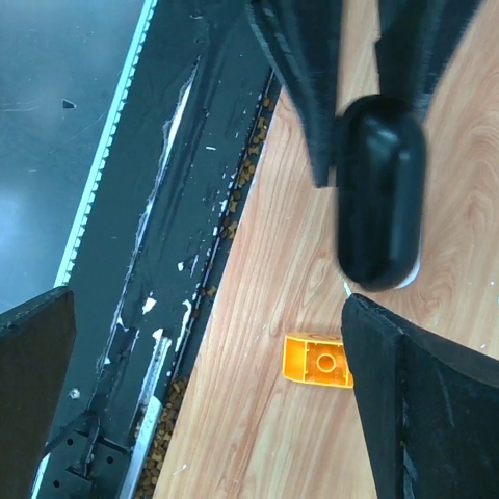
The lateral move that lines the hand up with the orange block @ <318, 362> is 0.074 m to the right.
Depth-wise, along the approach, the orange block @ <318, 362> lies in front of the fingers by 0.061 m.
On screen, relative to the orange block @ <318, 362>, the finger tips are higher.
